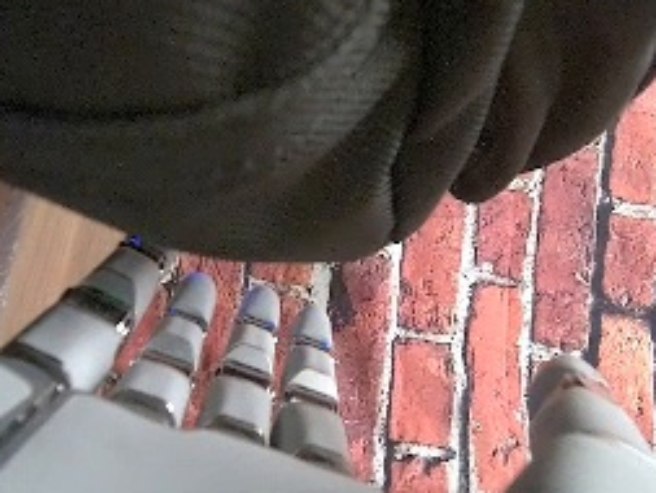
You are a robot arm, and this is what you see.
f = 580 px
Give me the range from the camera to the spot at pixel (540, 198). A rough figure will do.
23 inches
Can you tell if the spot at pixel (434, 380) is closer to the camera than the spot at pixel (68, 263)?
no
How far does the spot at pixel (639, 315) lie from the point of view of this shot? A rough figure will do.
23 inches
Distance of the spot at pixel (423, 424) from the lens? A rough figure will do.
20 inches
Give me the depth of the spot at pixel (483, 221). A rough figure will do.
22 inches
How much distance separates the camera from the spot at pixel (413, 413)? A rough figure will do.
20 inches
